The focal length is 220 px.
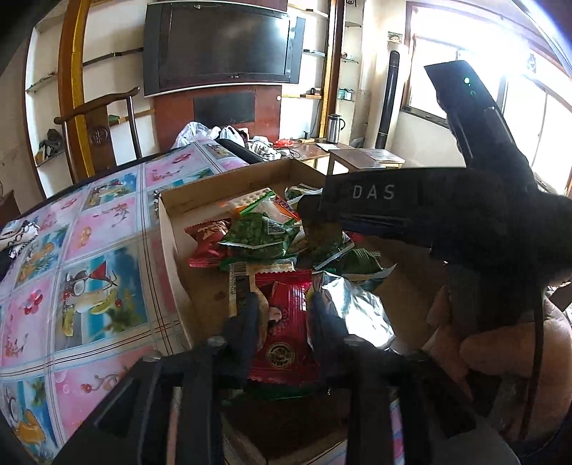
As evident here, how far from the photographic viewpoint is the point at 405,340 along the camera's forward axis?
0.147 metres

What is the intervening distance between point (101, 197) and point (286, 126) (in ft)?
6.260

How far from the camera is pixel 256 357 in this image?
94mm

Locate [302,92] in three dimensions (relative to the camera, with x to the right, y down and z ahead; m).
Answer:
(0.174, -1.435, 1.770)

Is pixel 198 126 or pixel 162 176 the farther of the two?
pixel 198 126

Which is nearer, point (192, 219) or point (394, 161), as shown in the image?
point (192, 219)

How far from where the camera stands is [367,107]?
2252 millimetres

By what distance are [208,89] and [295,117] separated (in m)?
0.942

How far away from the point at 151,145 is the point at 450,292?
1696mm

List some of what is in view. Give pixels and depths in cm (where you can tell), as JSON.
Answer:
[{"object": "glossy pink-and-blue picture-tile cover", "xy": [89, 257]}, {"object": "open snack tray", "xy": [172, 207], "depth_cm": 26.2}, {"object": "round gold seal", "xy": [280, 355], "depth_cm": 9.4}, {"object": "crinkled silver foil bag", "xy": [354, 308], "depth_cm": 13.5}]

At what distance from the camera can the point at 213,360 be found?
66 millimetres

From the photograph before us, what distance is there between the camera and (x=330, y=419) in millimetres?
109

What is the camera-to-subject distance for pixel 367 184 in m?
0.081

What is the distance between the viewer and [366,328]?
0.414 ft

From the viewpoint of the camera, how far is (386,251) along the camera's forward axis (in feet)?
0.717

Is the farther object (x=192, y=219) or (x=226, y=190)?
(x=226, y=190)

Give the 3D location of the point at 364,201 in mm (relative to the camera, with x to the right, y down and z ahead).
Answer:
(31, -16, 82)

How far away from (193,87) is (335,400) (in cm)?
161.8
